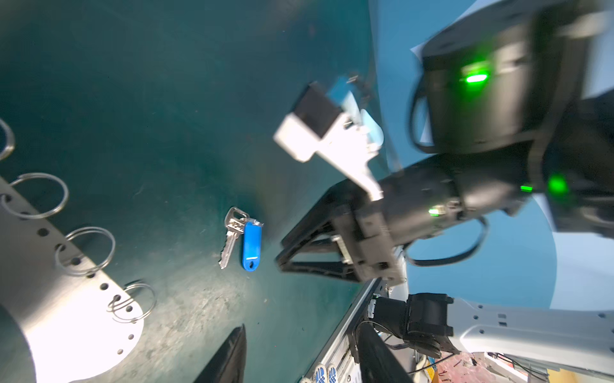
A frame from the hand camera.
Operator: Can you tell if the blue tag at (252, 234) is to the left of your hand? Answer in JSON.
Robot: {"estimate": true}
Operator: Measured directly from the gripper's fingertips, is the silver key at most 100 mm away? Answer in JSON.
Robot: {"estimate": false}
